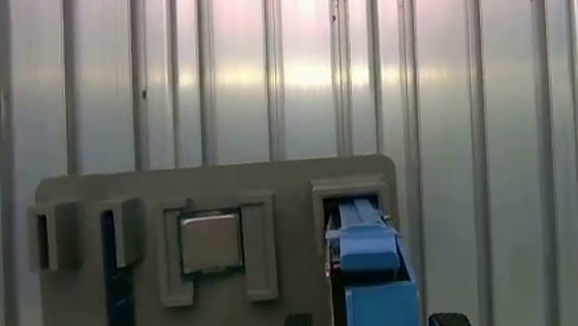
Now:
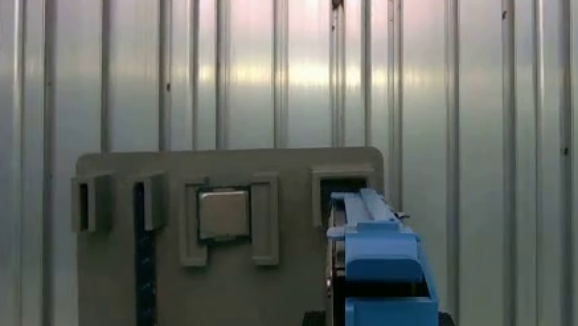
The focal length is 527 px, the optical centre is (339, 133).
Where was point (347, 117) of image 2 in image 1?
[354, 122]
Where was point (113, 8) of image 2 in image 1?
[75, 6]
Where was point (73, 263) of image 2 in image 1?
[40, 306]
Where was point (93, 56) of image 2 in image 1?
[54, 62]
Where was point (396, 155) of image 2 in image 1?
[413, 164]
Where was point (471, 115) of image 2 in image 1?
[499, 114]
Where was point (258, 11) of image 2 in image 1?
[245, 2]
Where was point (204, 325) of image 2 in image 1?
out of view
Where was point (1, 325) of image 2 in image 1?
out of view
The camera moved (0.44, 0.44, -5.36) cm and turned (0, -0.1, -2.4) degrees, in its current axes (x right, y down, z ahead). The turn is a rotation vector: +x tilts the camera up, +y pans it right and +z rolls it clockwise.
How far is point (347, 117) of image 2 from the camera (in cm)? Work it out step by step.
Same point in image 1: (354, 122)
Lens distortion: small
With the camera's turn undone = (354, 122) rotated by (0, 0.1, 2.4) degrees = (355, 123)
Shift in x = 355 - 347 = 8 px, too small to triangulate
Depth ≈ 36.5 cm
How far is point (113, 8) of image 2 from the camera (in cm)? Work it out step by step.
Same point in image 1: (75, 6)
Lens distortion: small
With the camera's turn undone = (75, 6) rotated by (0, 0.1, 2.4) degrees = (82, -5)
Shift in x = 82 - 113 = -31 px
Pixels from centre = 82 - 339 = -257 px
Depth = (focal length × move right - pixels from centre × move ahead) / shift = (527 × 0.44 - (-257) × (-5.36)) / (-31) = (231.88 - 1377.52) / (-31) = -1145.64 / (-31) = 37.0 cm
